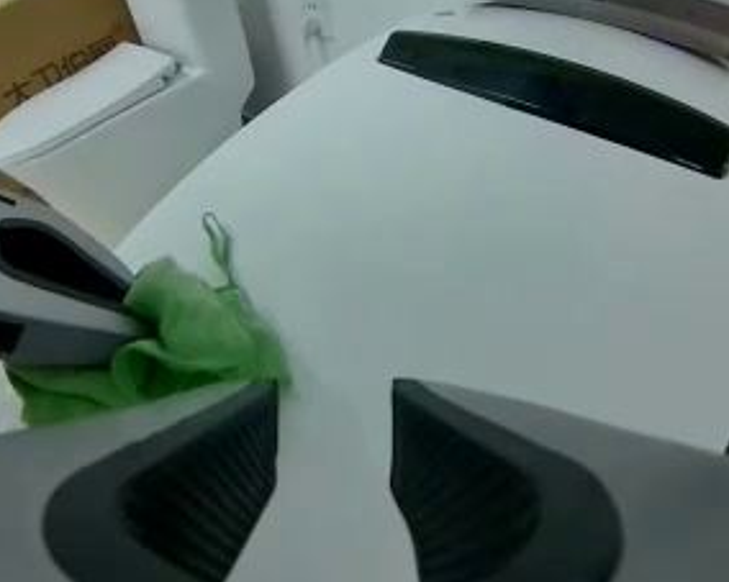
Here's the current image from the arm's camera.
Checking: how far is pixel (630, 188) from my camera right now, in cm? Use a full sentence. The z-distance from the camera to pixel (630, 188) is 21.1 centimeters.
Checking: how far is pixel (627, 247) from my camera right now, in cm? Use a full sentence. The z-distance from the camera to pixel (627, 247) is 19.6 centimeters.
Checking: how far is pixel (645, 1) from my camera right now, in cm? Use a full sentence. The z-distance from the camera to pixel (645, 1) is 29.4 centimeters.
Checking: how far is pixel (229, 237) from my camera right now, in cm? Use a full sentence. The z-distance from the camera to pixel (229, 237) is 25.3 centimeters.
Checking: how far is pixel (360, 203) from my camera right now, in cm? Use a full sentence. The z-distance from the camera to pixel (360, 203) is 24.7 centimeters.
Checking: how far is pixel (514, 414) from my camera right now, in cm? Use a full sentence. The z-distance from the camera to pixel (514, 414) is 9.5 centimeters.
